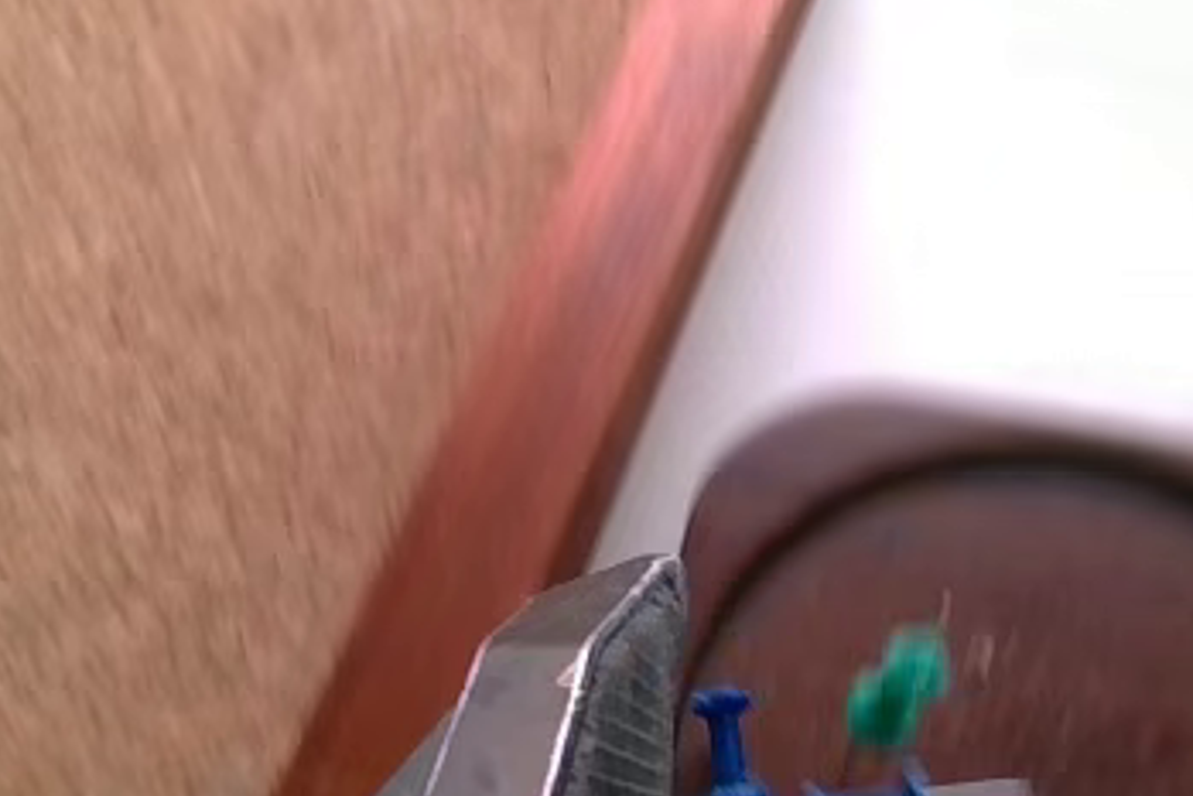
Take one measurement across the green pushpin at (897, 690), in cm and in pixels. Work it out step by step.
Actual size ≈ 1.6 cm
Edge pixels: (858, 747), (938, 632)
Size in the image = √((938 − 858)² + (747 − 632)²) = 140 px
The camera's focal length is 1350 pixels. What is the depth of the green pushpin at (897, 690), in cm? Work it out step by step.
Distance from the camera = focal length × actual size / size in the image = 1350 × 1.6 / 140 = 15.4 cm
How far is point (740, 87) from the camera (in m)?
0.184
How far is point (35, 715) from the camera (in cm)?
13.8
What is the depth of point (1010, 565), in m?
0.151
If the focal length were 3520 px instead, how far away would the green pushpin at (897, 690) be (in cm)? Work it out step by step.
Distance from the camera = focal length × actual size / size in the image = 3520 × 1.6 / 140 = 40.2 cm
